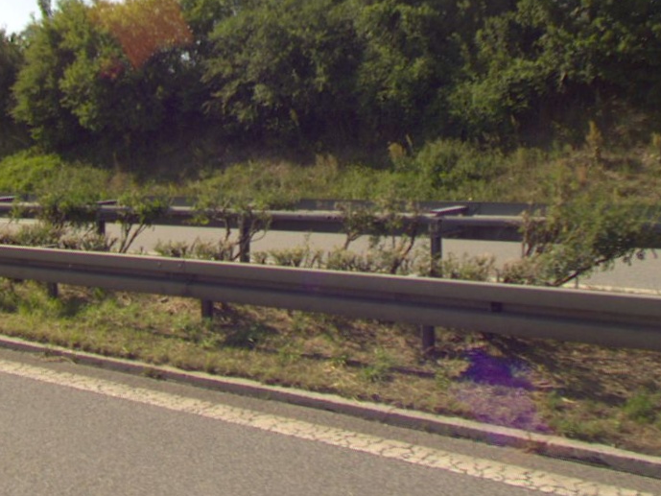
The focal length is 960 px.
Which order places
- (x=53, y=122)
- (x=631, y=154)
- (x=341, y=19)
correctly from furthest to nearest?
(x=53, y=122)
(x=341, y=19)
(x=631, y=154)

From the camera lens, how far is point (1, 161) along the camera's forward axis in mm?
37240

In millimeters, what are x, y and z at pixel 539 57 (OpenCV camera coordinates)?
(5119, -4615, 24322)

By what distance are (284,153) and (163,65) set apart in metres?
6.92

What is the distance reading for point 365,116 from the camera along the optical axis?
96.1 ft

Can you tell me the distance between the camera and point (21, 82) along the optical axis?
119 feet

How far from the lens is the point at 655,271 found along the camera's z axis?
963 centimetres

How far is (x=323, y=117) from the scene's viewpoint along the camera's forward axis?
29.3 metres

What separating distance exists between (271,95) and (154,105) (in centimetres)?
540

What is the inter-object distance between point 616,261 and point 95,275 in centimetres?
582

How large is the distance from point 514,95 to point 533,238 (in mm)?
18674

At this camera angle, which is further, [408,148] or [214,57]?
[214,57]

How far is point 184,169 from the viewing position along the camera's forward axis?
103 ft

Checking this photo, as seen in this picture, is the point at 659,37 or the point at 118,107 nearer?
the point at 659,37

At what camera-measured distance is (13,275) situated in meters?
8.54

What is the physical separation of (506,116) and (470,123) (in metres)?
0.94

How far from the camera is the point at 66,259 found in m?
8.06

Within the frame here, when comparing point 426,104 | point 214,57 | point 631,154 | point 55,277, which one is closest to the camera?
point 55,277

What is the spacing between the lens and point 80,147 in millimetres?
35214

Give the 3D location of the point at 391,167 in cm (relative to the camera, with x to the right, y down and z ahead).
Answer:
(162, -213, 2639)

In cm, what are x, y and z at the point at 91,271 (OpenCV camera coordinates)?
(-204, 20, 801)

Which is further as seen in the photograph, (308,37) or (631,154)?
(308,37)

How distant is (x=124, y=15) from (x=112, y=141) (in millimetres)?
4685
